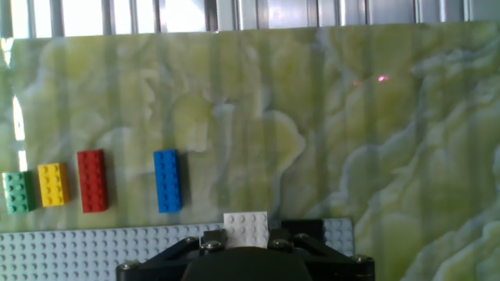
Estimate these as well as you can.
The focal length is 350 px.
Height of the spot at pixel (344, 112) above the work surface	0.0 centimeters
